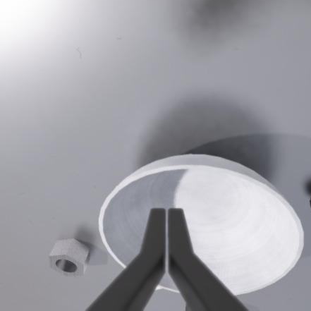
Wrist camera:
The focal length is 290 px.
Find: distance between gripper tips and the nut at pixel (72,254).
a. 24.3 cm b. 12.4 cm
a

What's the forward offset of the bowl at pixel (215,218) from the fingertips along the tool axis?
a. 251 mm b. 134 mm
b

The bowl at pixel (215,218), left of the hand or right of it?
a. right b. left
a

